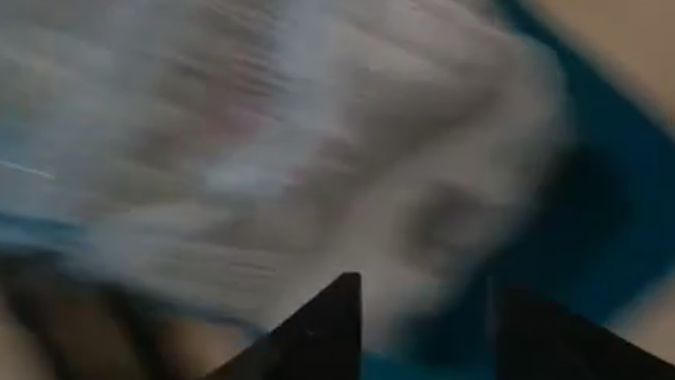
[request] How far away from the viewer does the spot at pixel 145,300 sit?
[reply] 266 millimetres or so.
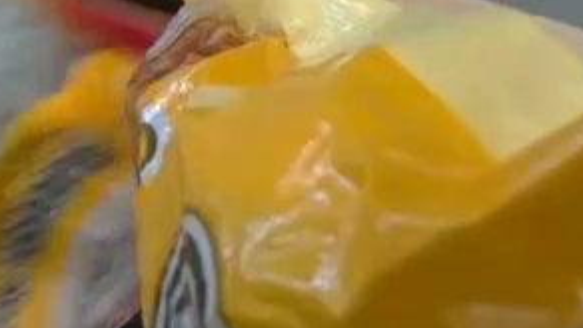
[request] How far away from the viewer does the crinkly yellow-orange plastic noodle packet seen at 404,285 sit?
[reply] 53 millimetres or so.
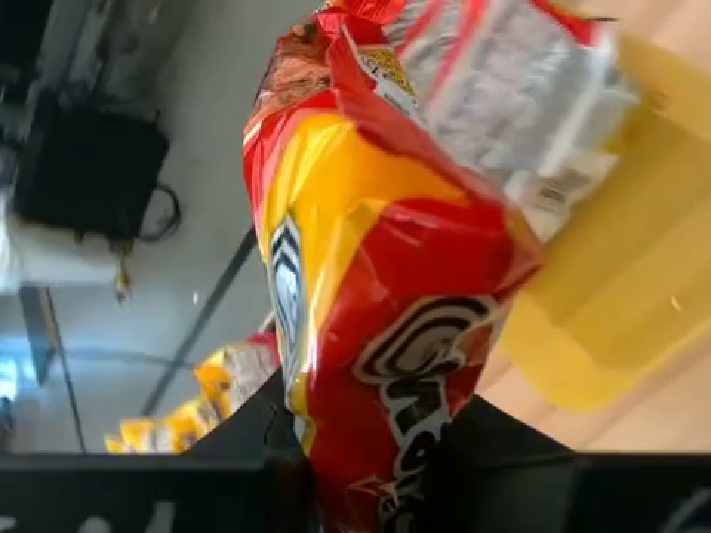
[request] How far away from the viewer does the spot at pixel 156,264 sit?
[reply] 2278 millimetres or so.
